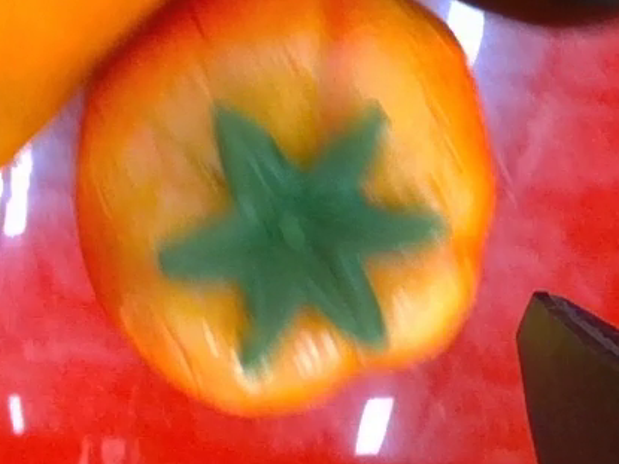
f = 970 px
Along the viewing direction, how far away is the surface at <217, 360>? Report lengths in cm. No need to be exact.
16 cm
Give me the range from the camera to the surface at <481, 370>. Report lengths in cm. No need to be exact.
26 cm
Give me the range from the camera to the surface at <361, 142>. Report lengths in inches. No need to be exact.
6 in
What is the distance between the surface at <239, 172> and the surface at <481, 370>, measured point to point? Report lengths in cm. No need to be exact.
14 cm
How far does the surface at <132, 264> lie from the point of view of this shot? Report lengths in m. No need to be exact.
0.16 m
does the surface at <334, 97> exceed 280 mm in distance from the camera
no
